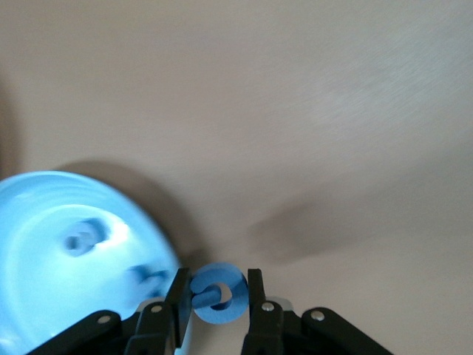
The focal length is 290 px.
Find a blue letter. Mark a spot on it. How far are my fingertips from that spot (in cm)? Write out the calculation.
Where the fingertips would meet: pixel (219, 282), depth: about 16.4 cm
Blue letter: pixel (216, 294), depth: about 15.3 cm
Forward = object depth - fingertip depth = 15.3 - 16.4 = -1.1 cm
Right of the fingertips: about -0.1 cm
Down from the fingertips: about 0.2 cm
Total distance = sqrt(forward^2 + right^2 + down^2) = sqrt((-1.1)^2 + (-0.1)^2 + 0.2^2) = 1.1 cm
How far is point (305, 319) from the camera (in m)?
0.11
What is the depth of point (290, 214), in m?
0.20
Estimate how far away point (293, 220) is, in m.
0.20
